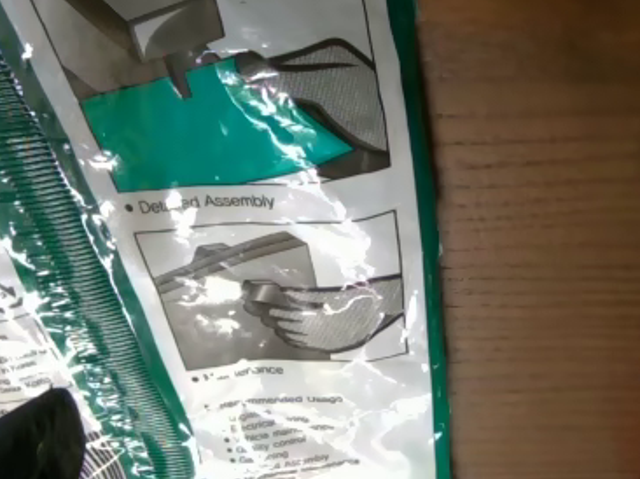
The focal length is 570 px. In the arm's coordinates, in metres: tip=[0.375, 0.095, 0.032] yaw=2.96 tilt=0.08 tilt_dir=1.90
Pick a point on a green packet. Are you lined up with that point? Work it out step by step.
Green packet: at (116, 154)
Going straight down, the gripper lands at: (347, 318)
Gap right in the image ≈ -0.041 m
Gap up in the image ≈ 0.038 m
Image right, in the arm's axes = (cos(yaw), sin(yaw)) = (cos(2.96), sin(2.96)) = (-0.984, 0.181)
Image up, in the arm's axes = (-sin(yaw), cos(yaw)) = (-0.181, -0.984)
Move = gap right × image right + gap up × image up = -0.041 × (-0.984, 0.181) + 0.038 × (-0.181, -0.984) = (0.033, -0.045) m
Target = tip + move = (0.375, 0.095) + (0.033, -0.045) = (0.408, 0.050) m
Length of the move = √(0.033² + (-0.045)²) = 0.056 m
Lined up (within 0.02 m)? 0.056 ≥ 0.02, so no
